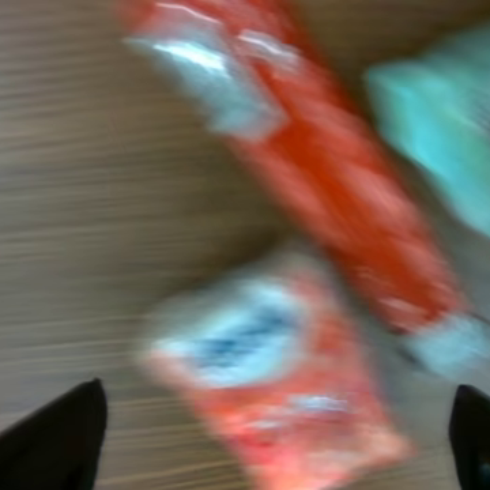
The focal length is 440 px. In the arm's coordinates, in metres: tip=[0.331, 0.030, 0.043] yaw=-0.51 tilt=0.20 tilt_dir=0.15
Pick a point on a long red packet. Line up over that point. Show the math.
Long red packet: at (229, 42)
Spot straight below the gripper: (262, 342)
Offset right in the image ≈ -0.006 m
Offset up in the image ≈ 0.078 m
Image right, in the arm's axes = (cos(yaw), sin(yaw)) = (cos(-0.51), sin(-0.51)) = (0.873, -0.488)
Image up, in the arm's axes = (-sin(yaw), cos(yaw)) = (0.488, 0.873)
Move = offset right × image right + offset up × image up = -0.006 × (0.873, -0.488) + 0.078 × (0.488, 0.873) = (0.033, 0.071) m
Target = tip + move = (0.331, 0.030) + (0.033, 0.071) = (0.364, 0.101) m
Length of the move = √(0.033² + 0.071²) = 0.078 m
Already lined up (within 0.02 m)? 0.078 ≥ 0.02, so no
